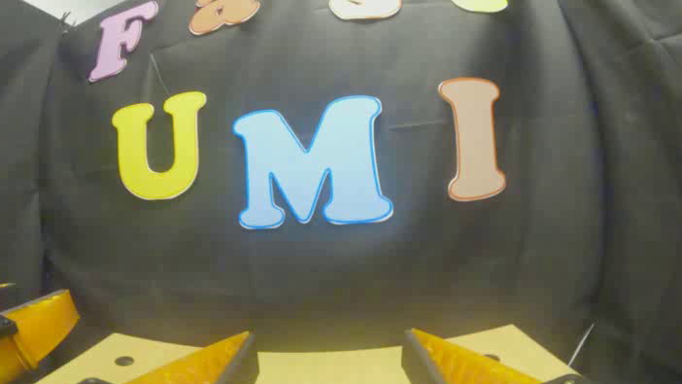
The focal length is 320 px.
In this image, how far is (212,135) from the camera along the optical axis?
743 millimetres

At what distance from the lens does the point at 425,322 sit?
696mm

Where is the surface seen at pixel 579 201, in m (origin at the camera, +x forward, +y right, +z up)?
(0.665, 0.644, -0.027)

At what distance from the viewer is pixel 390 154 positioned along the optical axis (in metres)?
0.711

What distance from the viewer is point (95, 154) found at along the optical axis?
73.0 cm

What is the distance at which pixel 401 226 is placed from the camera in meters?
0.704

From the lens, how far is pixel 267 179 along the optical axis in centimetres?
72.9

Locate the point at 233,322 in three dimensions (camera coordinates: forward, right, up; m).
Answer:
(0.721, -0.281, -0.388)

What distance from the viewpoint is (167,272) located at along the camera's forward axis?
0.729m

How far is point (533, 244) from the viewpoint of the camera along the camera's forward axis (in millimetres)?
676

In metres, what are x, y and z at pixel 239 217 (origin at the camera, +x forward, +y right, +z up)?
(0.731, -0.247, -0.070)

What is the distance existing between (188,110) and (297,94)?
0.998 feet

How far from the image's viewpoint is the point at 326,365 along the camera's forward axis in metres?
0.599

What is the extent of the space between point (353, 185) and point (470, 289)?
41.3cm

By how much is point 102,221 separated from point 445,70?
3.518 ft

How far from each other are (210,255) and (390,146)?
539 millimetres

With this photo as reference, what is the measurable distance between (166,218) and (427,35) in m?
0.889

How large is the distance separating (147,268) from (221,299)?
0.244 metres
